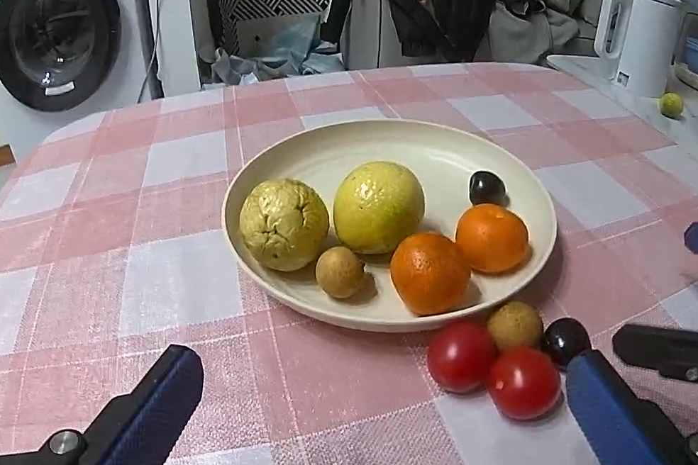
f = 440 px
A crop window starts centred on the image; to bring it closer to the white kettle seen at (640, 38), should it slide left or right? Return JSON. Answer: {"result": "right"}
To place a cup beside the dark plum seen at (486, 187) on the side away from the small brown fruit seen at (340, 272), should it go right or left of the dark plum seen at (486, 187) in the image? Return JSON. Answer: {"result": "right"}
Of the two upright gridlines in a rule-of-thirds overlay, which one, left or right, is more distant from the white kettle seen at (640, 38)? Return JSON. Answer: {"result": "left"}
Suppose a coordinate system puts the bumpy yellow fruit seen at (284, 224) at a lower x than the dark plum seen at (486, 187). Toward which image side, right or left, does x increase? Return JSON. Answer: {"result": "right"}
